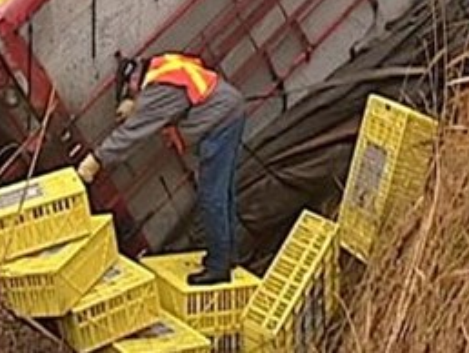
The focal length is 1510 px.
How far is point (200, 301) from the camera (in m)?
4.598
